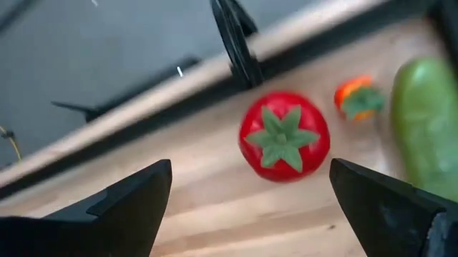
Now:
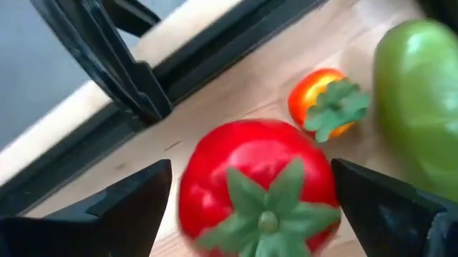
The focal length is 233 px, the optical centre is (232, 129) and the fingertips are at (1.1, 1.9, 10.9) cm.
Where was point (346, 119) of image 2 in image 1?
[367, 109]
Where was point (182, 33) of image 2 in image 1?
[276, 40]
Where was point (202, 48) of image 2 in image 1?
[286, 51]
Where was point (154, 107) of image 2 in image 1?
[253, 78]
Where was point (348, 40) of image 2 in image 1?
[384, 63]
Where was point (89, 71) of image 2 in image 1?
[226, 45]
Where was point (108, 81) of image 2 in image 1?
[235, 56]
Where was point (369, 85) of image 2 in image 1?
[389, 92]
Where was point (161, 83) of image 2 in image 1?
[260, 66]
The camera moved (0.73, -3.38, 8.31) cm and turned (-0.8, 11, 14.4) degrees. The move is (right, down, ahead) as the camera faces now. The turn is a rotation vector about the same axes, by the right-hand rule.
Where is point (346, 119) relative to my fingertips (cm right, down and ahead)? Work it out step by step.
Same point in image 1: (367, 109)
Lens distortion: small
With the camera's turn undone = (367, 109) rotated by (0.8, -11, -14.4) degrees = (305, 82)
Shift in x = 305 − 346 = -41 px
Pixels from centre = 305 − 232 = 73 px
Depth = (focal length × move right − pixels from centre × move ahead) ÷ shift = (233 × 0.73 − 73 × 8.31) ÷ (-41) = (170.09 − 606.63) ÷ (-41) = -436.54 ÷ (-41) = 10.6 cm
Right of the camera = (x − centre x) × depth ÷ focal length = (346 − 232) × 10.6 ÷ 233 = 5.2 cm
Down from the camera = (y − centre y) × depth ÷ focal length = (119 − 129) × 10.6 ÷ 233 = -0.5 cm
From the fingertips = (right, down, depth) − fingertips = (5.2, -0.5, 10.6) − (1.1, 1.9, 10.9) = (4.1, -2.4, -0.3) cm
If I closed now, would that point be between the fingertips? no
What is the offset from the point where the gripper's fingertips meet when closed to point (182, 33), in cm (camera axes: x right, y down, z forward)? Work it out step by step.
Same point in image 1: (276, 40)
Lens distortion: small
With the camera's turn undone = (276, 40) rotated by (0.8, -11, -14.4) degrees = (208, 34)
Shift in x = 208 − 182 = 26 px
Pixels from centre = 208 − 232 = -24 px
Depth = (focal length × move right − pixels from centre × move ahead) ÷ shift = (233 × 0.73 − (-24) × 8.31) ÷ 26 = (170.09 − (-199.44)) ÷ 26 = 369.53 ÷ 26 = 14.2 cm
Right of the camera = (x − centre x) × depth ÷ focal length = (182 − 232) × 14.2 ÷ 233 = -3.0 cm
Down from the camera = (y − centre y) × depth ÷ focal length = (33 − 129) × 14.2 ÷ 233 = -5.9 cm
From the fingertips = (right, down, depth) − fingertips = (-3.0, -5.9, 14.2) − (1.1, 1.9, 10.9) = (-4.1, -7.8, 3.3) cm
If I closed now, would that point be between the fingertips? no
